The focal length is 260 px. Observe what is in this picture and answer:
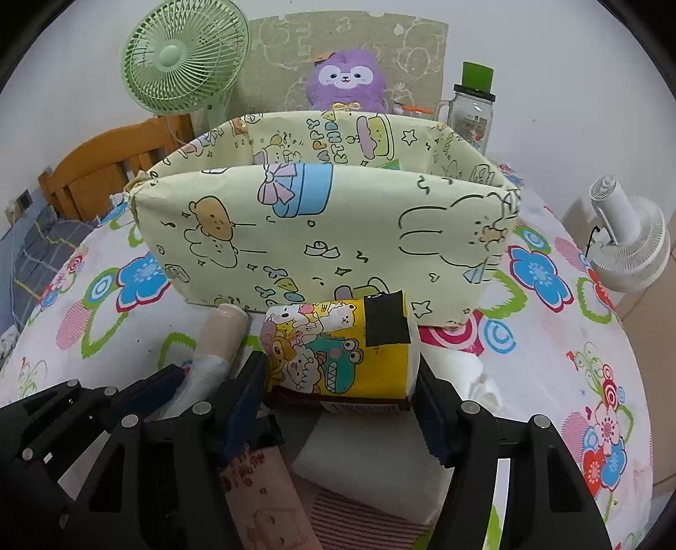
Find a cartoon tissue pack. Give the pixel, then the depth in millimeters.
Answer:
(333, 350), 101 millimeters

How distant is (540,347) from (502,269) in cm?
8.0

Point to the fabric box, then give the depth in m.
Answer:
[321,236], 0.108 m

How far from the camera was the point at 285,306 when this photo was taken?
132mm

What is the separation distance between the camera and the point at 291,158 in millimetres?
222

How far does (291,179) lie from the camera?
90 mm

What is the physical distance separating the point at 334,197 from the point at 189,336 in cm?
13.4

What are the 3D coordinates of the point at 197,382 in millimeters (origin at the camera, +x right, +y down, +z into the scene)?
(-74, 49, 118)

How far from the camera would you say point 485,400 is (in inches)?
4.04

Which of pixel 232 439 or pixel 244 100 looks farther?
pixel 244 100

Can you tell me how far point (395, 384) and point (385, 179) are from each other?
74 mm

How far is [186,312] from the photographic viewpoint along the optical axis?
16.9cm

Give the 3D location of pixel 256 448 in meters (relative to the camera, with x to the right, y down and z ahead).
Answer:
(-0.038, 0.075, 0.103)

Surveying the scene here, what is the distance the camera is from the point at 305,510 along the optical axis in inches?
3.55

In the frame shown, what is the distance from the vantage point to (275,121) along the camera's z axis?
197mm

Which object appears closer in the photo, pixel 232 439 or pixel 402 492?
pixel 232 439

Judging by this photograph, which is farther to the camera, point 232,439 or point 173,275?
point 173,275

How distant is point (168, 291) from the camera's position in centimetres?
18.2

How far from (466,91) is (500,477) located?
469 millimetres
